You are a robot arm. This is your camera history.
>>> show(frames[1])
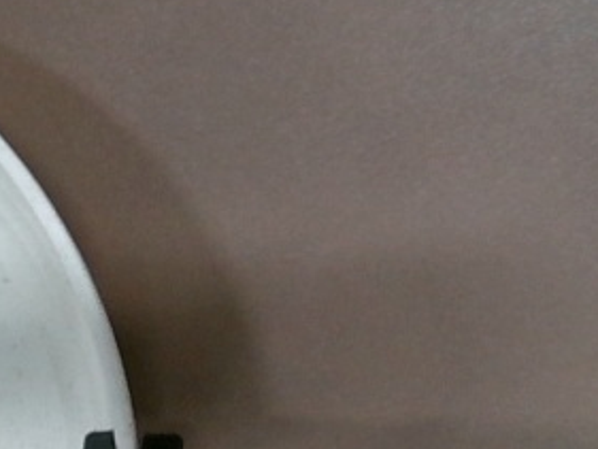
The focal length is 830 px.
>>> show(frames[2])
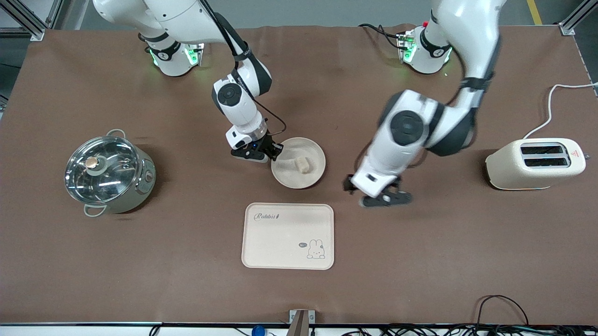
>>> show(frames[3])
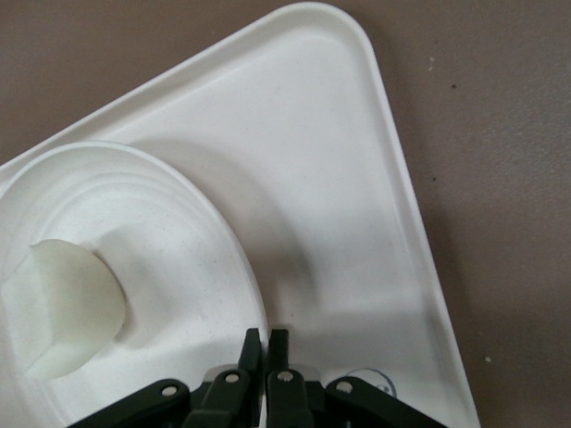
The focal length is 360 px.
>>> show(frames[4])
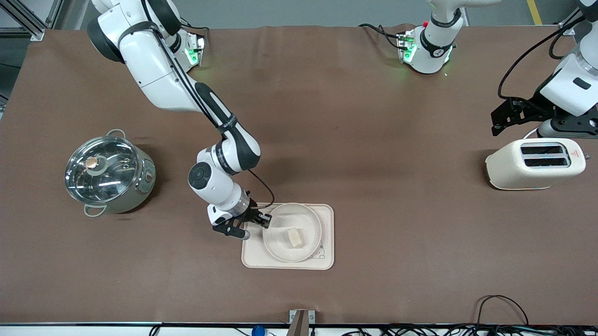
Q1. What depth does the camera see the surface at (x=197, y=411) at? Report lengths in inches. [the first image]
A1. Depth: 6 in.

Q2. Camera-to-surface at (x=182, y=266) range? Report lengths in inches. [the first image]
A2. Depth: 6 in.

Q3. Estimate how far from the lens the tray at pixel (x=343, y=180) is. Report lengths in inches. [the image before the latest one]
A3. The depth is 6 in.

